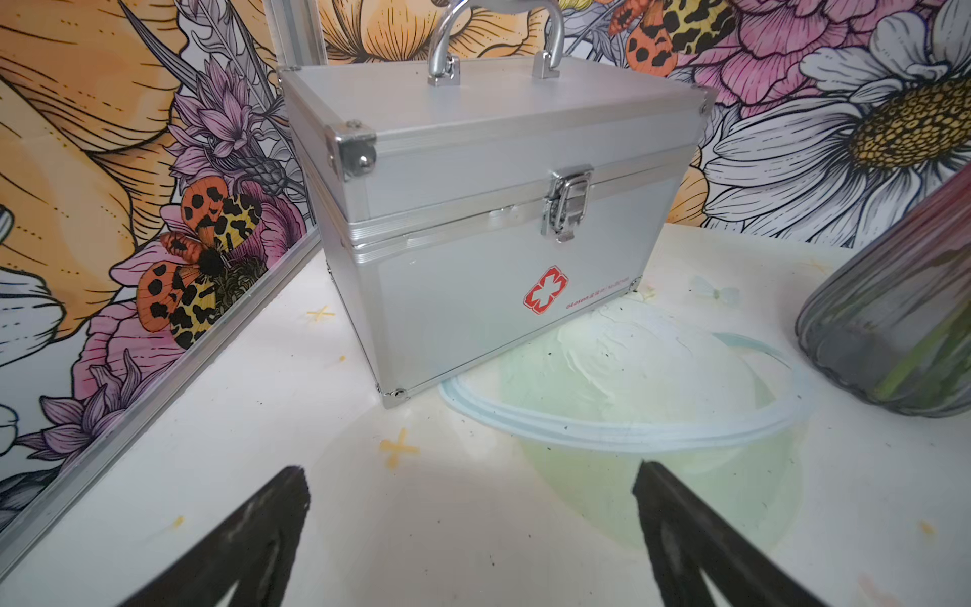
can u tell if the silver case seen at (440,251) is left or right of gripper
Left.

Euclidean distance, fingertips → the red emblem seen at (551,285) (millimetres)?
162 millimetres.

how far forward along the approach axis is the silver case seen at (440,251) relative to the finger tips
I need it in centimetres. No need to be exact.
10 centimetres.

